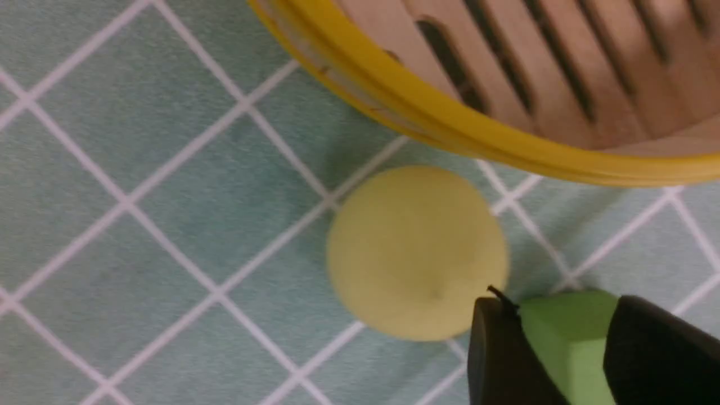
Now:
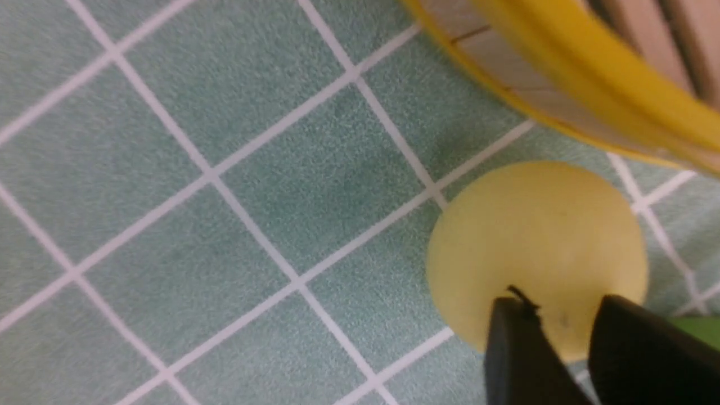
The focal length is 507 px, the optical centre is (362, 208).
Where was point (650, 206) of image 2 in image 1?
[516, 199]
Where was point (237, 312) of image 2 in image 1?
[164, 324]
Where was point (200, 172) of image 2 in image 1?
[116, 201]
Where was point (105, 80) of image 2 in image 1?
[21, 125]
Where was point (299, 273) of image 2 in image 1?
[218, 284]
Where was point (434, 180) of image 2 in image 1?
[329, 191]
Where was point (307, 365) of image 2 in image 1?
[234, 366]
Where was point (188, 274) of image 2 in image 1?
[115, 293]
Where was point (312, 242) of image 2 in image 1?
[226, 255]
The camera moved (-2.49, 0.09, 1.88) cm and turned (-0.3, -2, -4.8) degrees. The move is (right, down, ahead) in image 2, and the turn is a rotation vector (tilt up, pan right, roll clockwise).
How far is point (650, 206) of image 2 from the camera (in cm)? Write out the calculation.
Same point in image 1: (516, 199)
Lens distortion: small
Without the rotation = (516, 199) rotated by (0.3, 2, 4.8) degrees = (536, 210)
Shift in x = 536 − 650 = -114 px
Pixels from centre = 536 − 362 = 174 px
Depth = (focal length × move right − pixels from centre × move ahead) / shift = (507 × (-2.49) − 174 × 1.88) / (-114) = (-1262.43 − 327.12) / (-114) = -1589.55 / (-114) = 13.9 cm
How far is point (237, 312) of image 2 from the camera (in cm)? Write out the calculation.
Same point in image 1: (164, 324)
Lens distortion: small
Without the rotation = (164, 324) rotated by (0.3, 2, 4.8) degrees = (176, 304)
Shift in x = 176 − 237 = -61 px
Pixels from centre = 176 − 362 = -186 px
Depth = (focal length × move right − pixels from centre × move ahead) / shift = (507 × (-2.49) − (-186) × 1.88) / (-61) = (-1262.43 − (-349.68)) / (-61) = -912.75 / (-61) = 15.0 cm
